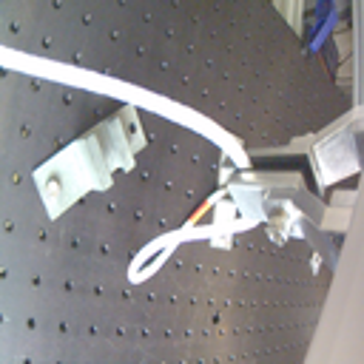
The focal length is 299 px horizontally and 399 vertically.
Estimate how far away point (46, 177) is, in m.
0.190
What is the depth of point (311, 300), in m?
0.436
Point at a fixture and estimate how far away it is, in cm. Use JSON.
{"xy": [95, 163], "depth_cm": 18.7}
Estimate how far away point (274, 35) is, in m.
0.355
